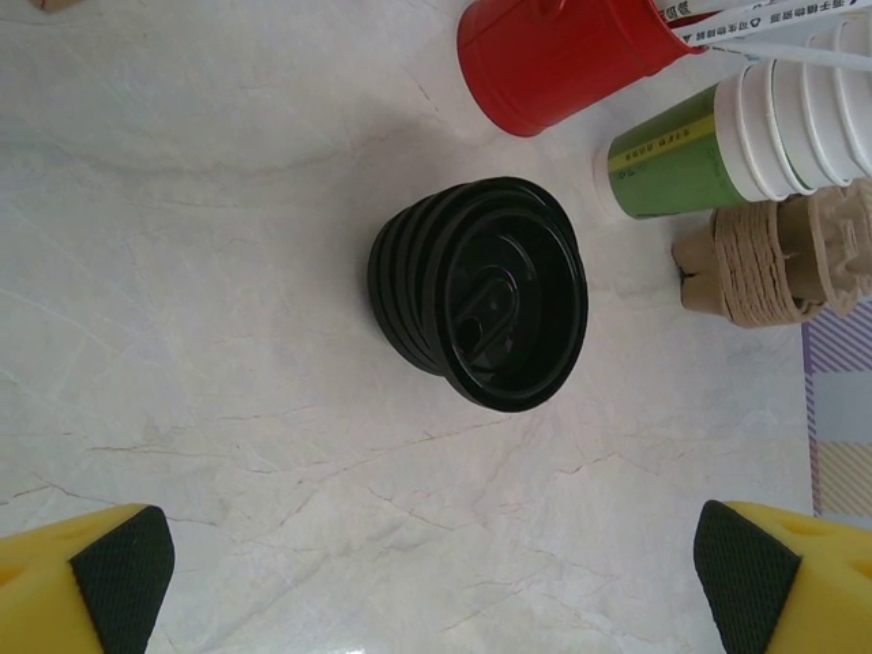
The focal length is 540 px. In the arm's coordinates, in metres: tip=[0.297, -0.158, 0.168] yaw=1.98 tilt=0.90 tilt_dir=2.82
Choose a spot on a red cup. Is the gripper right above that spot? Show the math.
Red cup: at (540, 60)
Going straight down, the gripper lands at: (182, 472)
Gap right in the image ≈ 0.154 m
Gap up in the image ≈ 0.211 m
Image right, in the arm's axes = (cos(yaw), sin(yaw)) = (cos(1.98), sin(1.98)) = (-0.398, 0.917)
Image up, in the arm's axes = (-sin(yaw), cos(yaw)) = (-0.917, -0.398)
Move = gap right × image right + gap up × image up = 0.154 × (-0.398, 0.917) + 0.211 × (-0.917, -0.398) = (-0.255, 0.057) m
Target = tip + move = (0.297, -0.158) + (-0.255, 0.057) = (0.042, -0.101) m
Distance to move = √((-0.255)² + 0.057²) = 0.261 m
Lined up (within 0.02 m)? 0.261 ≥ 0.02, so no
